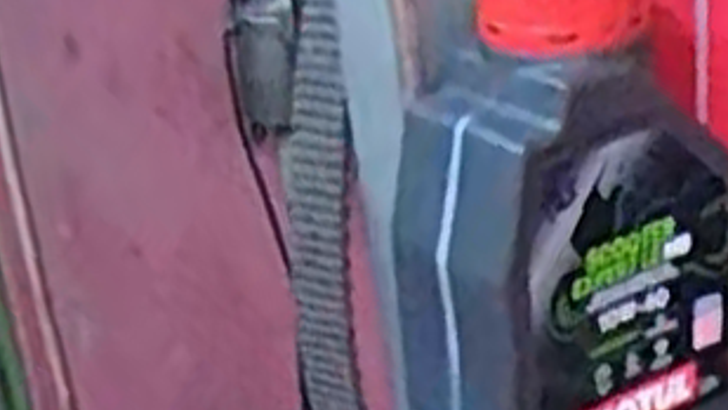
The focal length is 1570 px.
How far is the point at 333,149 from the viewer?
1.844ft

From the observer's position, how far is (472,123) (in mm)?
496

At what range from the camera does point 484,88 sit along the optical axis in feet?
1.66

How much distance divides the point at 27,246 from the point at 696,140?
1468 mm

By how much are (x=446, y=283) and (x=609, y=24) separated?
0.324ft

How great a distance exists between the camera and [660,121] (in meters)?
0.51

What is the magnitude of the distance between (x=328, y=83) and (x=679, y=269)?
0.14 metres

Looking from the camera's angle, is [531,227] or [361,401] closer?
[531,227]

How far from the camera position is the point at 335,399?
59.3cm

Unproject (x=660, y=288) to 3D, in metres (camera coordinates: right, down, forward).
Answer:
(0.101, 0.028, 0.534)

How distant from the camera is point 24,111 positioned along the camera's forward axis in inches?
69.93

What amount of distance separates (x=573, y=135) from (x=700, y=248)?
7.9 cm

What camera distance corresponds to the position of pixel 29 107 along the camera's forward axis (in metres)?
1.79

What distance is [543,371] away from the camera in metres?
0.51

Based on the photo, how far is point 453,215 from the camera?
50.4 cm

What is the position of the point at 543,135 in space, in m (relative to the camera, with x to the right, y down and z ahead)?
(0.055, -0.021, 0.483)

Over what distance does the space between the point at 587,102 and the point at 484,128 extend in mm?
34

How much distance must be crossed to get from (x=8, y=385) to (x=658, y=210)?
1.61m

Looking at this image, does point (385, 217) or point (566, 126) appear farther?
point (385, 217)

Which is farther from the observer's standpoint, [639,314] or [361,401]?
[361,401]

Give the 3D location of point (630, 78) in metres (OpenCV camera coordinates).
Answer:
(0.084, -0.040, 0.498)
